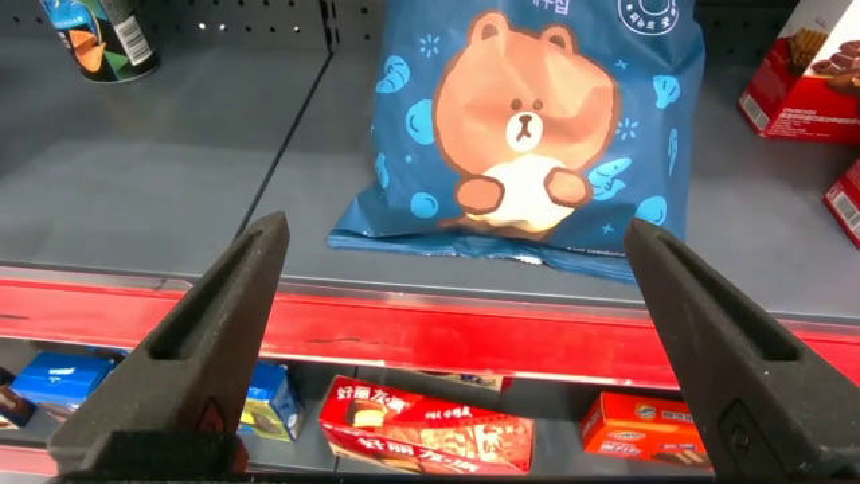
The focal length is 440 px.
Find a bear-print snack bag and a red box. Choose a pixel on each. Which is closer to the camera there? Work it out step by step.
Bear-print snack bag: at (539, 89), depth ≈ 17.2 cm
Red box: at (410, 432), depth ≈ 45.3 cm
Compare the depths: 17.2 < 45.3
Closer: bear-print snack bag
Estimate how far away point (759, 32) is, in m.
0.35
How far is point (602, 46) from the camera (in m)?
0.18
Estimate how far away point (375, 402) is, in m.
0.47
